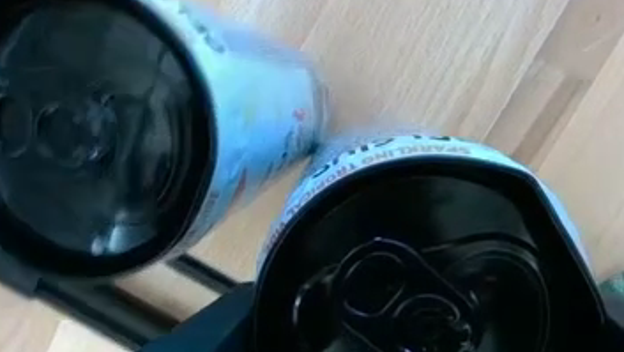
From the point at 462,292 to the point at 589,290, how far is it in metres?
0.020

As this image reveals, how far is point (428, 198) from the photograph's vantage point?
0.290 ft

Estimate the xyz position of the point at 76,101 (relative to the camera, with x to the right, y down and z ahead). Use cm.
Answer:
(-4.1, -1.3, 10.3)

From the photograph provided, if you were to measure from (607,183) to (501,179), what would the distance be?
232 millimetres

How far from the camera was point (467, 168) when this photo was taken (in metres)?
0.086

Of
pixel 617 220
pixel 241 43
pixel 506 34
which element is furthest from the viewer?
pixel 617 220

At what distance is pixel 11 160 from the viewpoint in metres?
0.105

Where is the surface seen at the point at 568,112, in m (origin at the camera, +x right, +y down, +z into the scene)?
(0.129, -0.032, 0.282)

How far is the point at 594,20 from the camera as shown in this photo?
10.79 inches

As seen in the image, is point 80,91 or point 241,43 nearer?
point 80,91

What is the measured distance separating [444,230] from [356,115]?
0.557 ft

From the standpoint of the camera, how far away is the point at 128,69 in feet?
0.333

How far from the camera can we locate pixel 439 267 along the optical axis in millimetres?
88

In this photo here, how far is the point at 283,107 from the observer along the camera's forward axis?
0.147 m

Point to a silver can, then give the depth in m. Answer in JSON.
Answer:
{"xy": [421, 306], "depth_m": 0.087}

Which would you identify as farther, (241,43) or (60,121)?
(241,43)

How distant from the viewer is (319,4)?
0.250 meters

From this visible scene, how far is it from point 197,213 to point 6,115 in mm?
38
